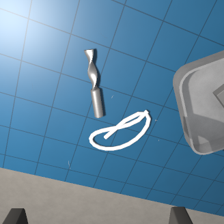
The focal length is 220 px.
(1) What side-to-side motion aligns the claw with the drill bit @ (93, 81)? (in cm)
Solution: left 1.4
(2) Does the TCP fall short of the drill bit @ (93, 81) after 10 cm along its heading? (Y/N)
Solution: Y
